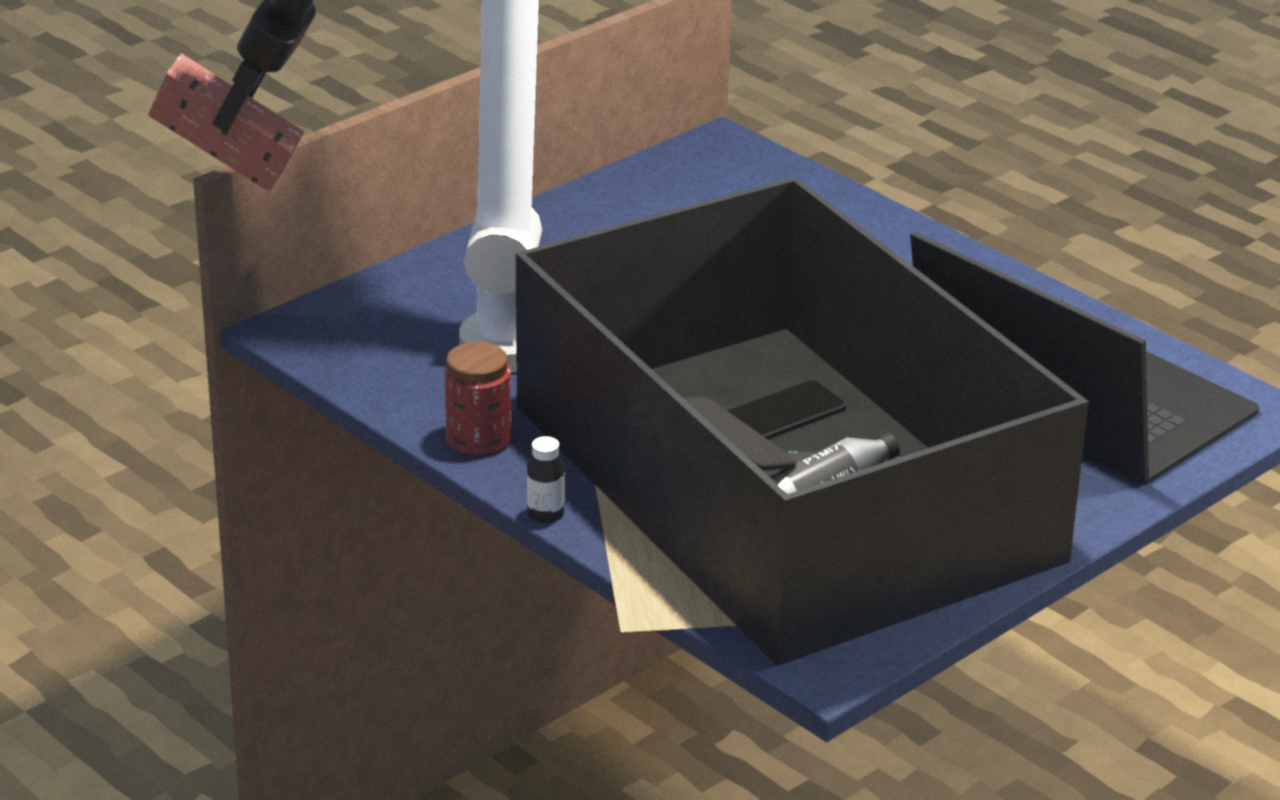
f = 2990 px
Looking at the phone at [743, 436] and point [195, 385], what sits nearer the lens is the phone at [743, 436].
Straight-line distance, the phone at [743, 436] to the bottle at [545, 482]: twenty-four centimetres.
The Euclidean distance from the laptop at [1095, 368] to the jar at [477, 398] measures seventy-three centimetres.
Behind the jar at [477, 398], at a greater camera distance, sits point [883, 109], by two hundred ninety-three centimetres.
